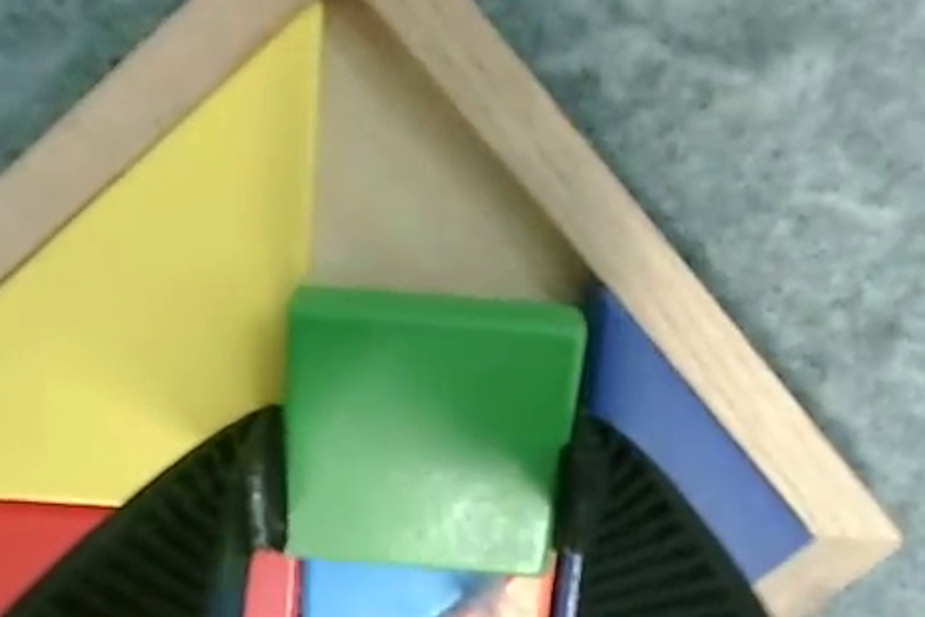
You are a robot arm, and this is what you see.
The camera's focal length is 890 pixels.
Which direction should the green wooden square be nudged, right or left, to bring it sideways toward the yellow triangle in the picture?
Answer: left
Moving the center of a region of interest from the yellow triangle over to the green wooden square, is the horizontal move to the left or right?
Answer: right
